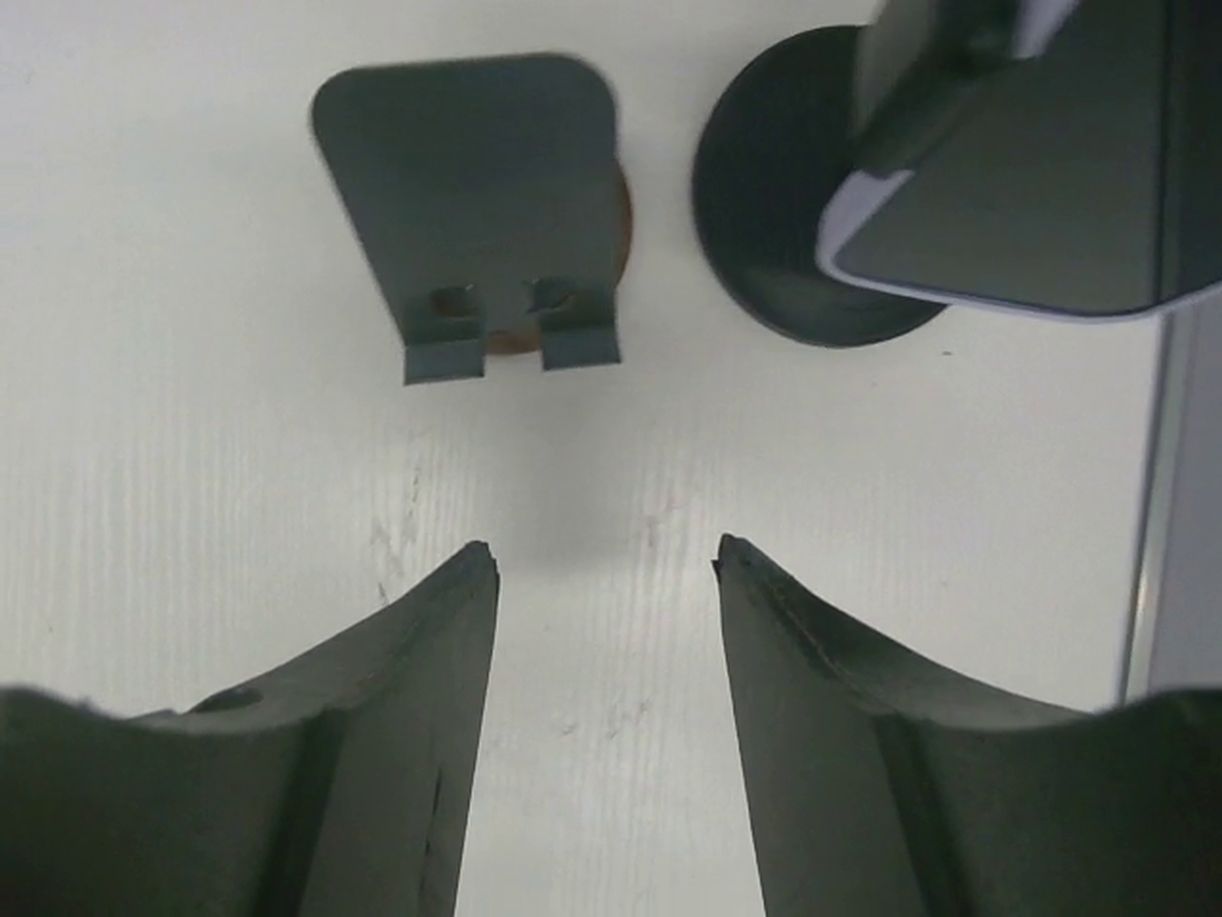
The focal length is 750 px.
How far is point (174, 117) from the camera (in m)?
0.25
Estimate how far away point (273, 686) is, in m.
0.08
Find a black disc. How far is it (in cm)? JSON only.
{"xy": [774, 157], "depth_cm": 25.8}
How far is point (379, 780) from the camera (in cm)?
7.4
